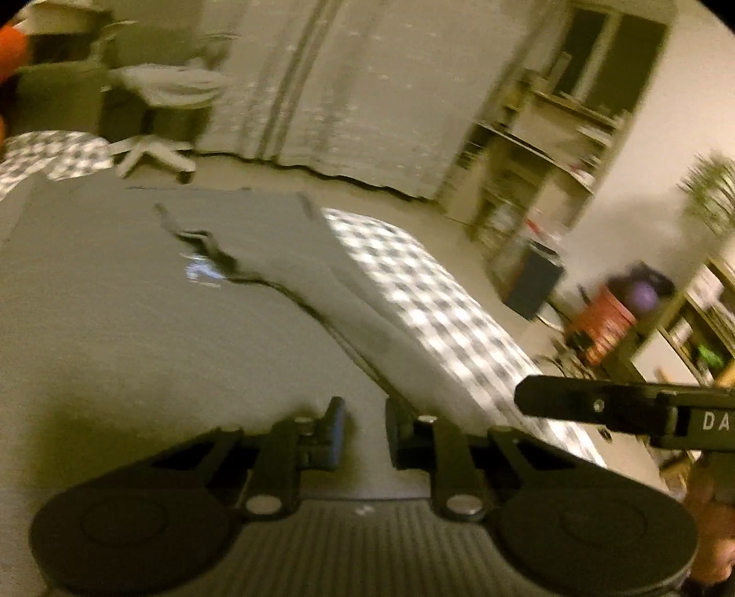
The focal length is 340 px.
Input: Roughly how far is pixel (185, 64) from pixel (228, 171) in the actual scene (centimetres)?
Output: 60
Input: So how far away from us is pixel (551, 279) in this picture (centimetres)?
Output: 131
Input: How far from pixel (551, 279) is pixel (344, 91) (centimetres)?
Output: 135
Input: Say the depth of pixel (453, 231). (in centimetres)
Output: 198
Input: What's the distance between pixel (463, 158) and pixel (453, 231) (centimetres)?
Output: 53
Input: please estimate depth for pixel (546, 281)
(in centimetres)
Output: 132
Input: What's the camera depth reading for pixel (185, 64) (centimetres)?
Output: 107
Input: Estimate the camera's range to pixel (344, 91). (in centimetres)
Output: 146
